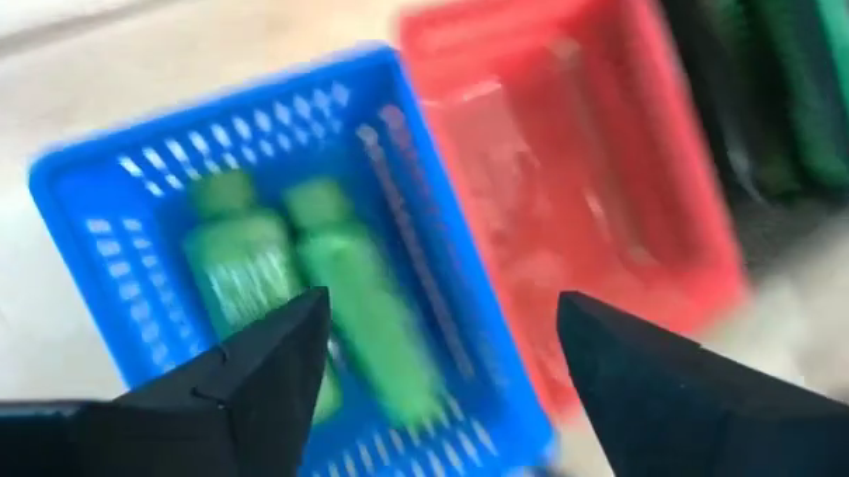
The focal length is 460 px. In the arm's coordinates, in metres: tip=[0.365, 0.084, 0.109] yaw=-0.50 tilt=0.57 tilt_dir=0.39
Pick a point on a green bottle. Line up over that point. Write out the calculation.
Green bottle: pixel (341, 260)
Where the gripper would land: (361, 293)
Gap right in the image ~ -0.008 m
Gap up in the image ~ 0.013 m
Image right, in the arm's axes = (cos(yaw), sin(yaw)) = (cos(-0.50), sin(-0.50)) = (0.878, -0.479)
Image up, in the arm's axes = (-sin(yaw), cos(yaw)) = (0.479, 0.878)
Move = gap right * image right + gap up * image up = -0.008 * (0.878, -0.479) + 0.013 * (0.479, 0.878) = (-0.001, 0.015) m
Goal = tip + move = (0.365, 0.084) + (-0.001, 0.015) = (0.364, 0.099) m
Length of the move = sqrt((-0.001)**2 + 0.015**2) = 0.015 m
Lined up already (within 0.02 m)? 0.015 < 0.02, so yes
